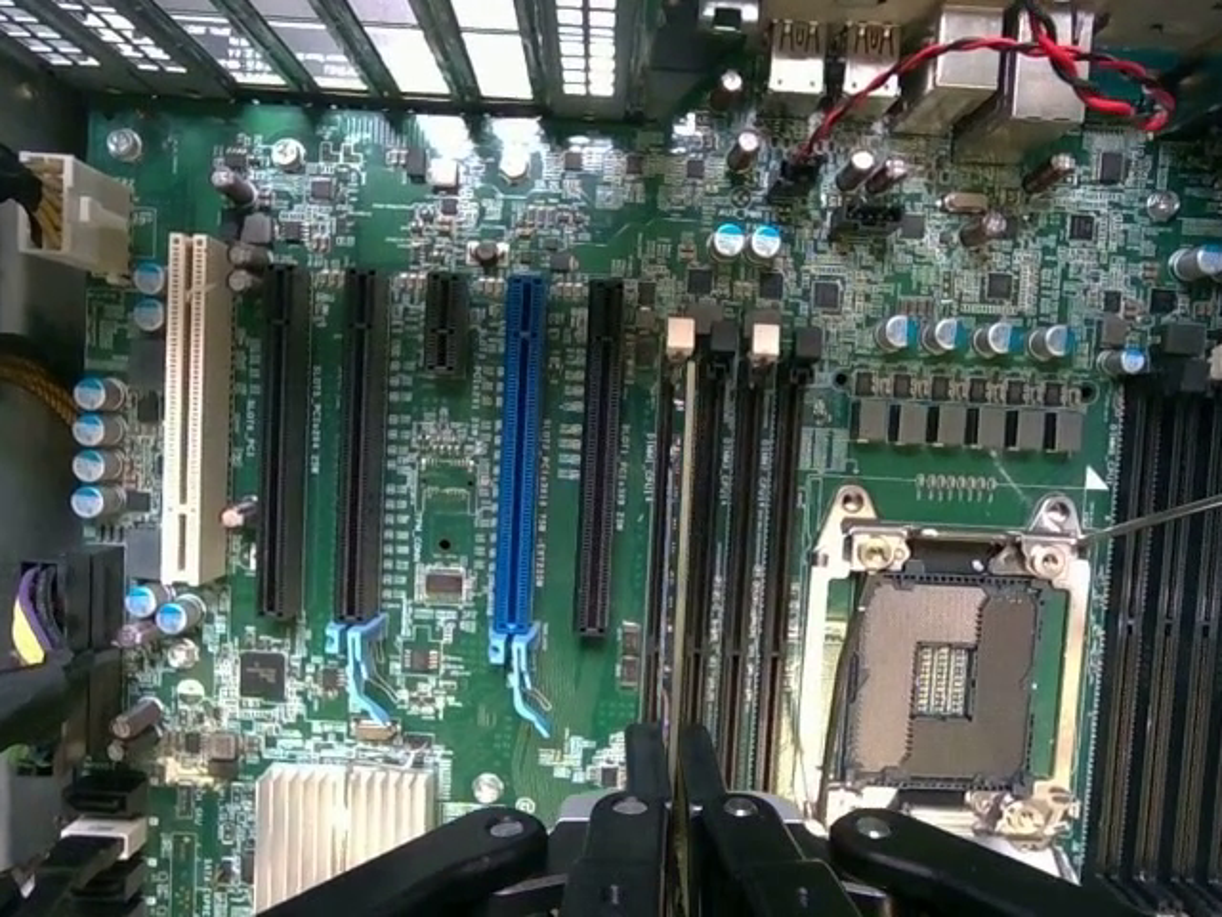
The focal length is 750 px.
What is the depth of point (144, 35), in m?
0.163
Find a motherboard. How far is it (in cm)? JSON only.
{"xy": [631, 193], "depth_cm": 19.6}
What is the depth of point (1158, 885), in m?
0.202
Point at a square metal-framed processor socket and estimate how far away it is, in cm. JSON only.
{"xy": [946, 681], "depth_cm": 20.2}
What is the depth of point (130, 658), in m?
0.199
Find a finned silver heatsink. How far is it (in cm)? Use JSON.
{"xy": [344, 833], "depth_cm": 19.7}
